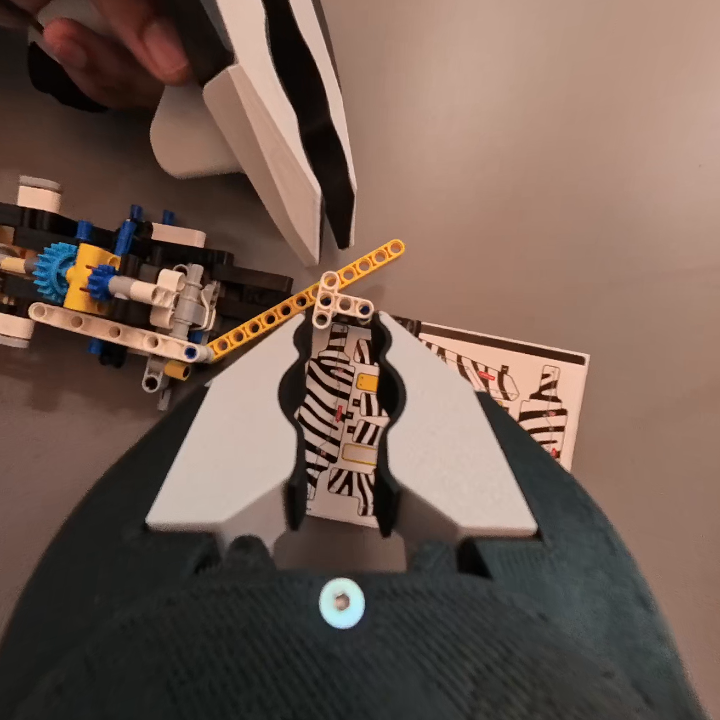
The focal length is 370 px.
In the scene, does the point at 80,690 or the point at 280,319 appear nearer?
the point at 80,690

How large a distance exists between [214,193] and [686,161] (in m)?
0.245

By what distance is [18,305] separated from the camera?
147 mm

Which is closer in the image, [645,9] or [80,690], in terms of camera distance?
[80,690]

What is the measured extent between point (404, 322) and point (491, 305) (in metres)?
0.046

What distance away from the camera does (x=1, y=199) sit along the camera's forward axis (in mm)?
180

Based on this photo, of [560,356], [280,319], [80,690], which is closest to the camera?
[80,690]

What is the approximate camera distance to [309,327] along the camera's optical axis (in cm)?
12.3

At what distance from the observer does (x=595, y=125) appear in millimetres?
195

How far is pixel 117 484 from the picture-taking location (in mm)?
69

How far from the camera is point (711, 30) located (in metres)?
0.197

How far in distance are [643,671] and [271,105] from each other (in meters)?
0.148

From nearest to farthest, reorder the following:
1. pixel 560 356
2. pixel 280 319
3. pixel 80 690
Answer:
pixel 80 690 < pixel 280 319 < pixel 560 356

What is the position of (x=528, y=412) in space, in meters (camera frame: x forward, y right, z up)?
(0.192, 0.085, -0.026)

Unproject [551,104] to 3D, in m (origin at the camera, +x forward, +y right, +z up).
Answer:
(0.194, 0.100, 0.135)

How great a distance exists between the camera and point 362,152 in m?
0.189

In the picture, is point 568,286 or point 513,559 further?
point 568,286

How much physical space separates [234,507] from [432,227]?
168 mm

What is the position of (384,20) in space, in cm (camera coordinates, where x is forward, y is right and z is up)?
(19.0, 1.2, 18.0)

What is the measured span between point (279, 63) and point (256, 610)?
0.578 ft

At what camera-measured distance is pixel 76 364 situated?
18.2 cm

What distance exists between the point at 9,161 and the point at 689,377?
366 millimetres

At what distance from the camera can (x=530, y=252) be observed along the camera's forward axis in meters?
0.193
